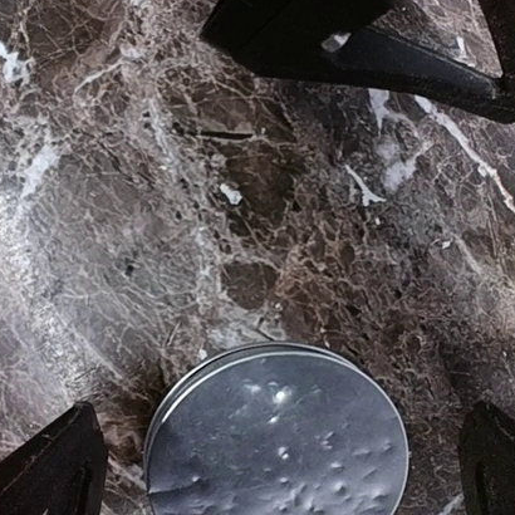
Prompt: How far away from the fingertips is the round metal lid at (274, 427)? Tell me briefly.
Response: I estimate 0.02 meters.

